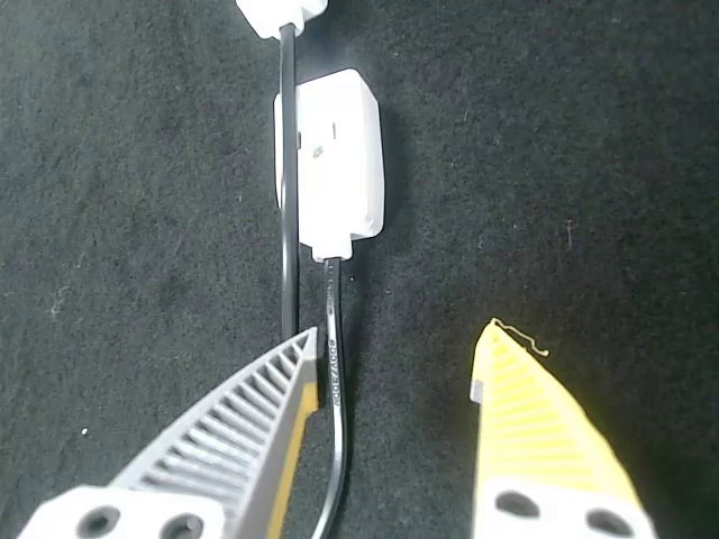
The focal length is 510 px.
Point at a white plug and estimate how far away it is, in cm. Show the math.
Position in the image: (340, 168)
Edges: (339, 72), (341, 257)
Span in pixels = sqrt((341 - 339)^2 + (257 - 72)^2) = 185 px
Real span: about 5.6 cm
Depth = focal length * real span / span in pixels = 510 * 5.6 / 185 = 15.4 cm
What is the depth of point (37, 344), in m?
0.207
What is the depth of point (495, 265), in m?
0.146
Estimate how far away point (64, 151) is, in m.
0.225
